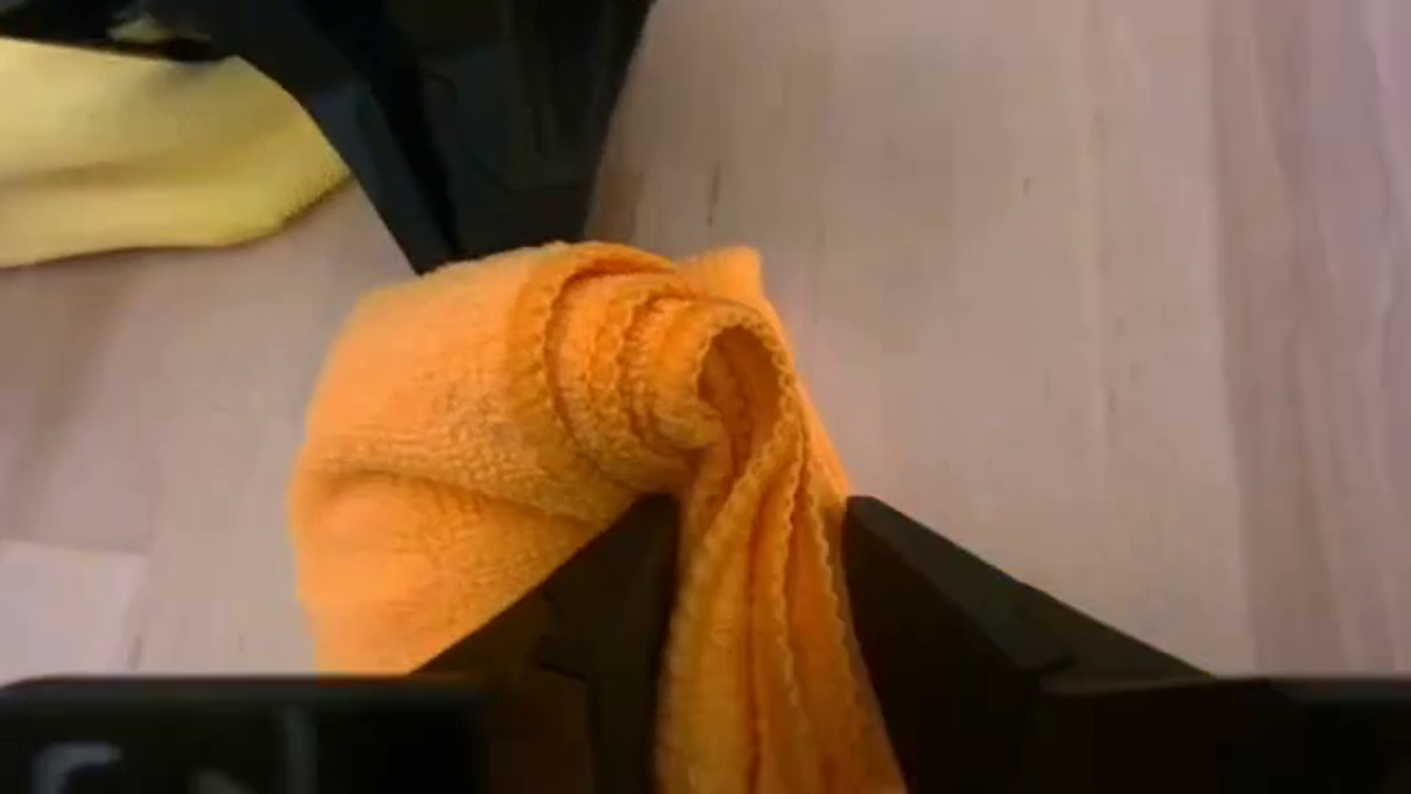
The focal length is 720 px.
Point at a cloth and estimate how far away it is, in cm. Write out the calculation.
Position in the image: (164, 153)
Opposite edges: (173, 65), (173, 245)
Size in pixels = 245 - 65 = 180 px
True size ≈ 4.0 cm
Distance = focal length * true size / size in pixels = 720 * 4.0 / 180 = 16.0 cm
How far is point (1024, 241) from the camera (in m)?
0.131
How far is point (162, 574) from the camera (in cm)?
14.6
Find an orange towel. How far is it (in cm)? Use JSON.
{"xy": [561, 382], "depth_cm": 9.8}
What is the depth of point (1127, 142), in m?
0.132
